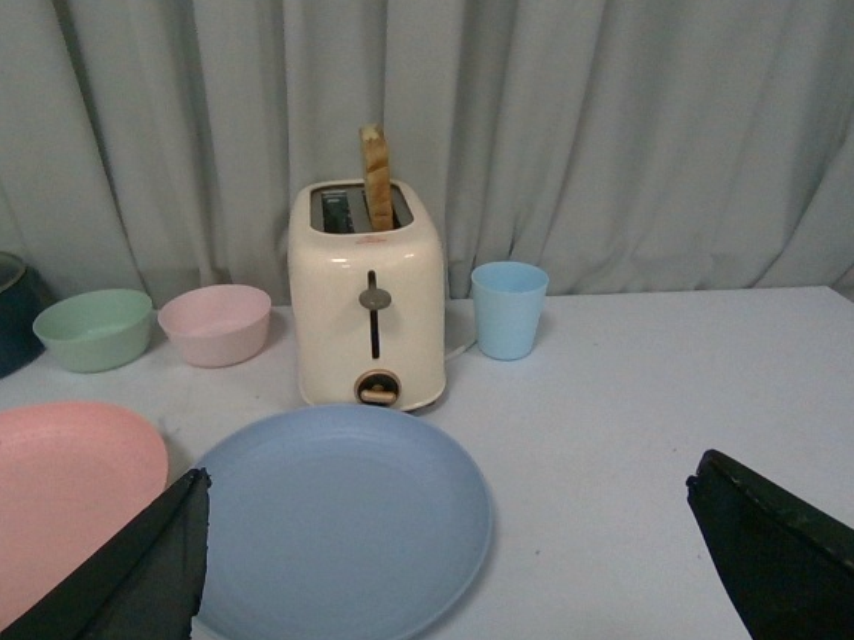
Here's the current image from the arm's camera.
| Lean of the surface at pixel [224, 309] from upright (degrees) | 33 |
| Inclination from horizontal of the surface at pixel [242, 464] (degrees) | 28 |
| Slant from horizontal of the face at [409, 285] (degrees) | 83 |
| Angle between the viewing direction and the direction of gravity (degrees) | 62 |
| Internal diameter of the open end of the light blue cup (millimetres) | 69 |
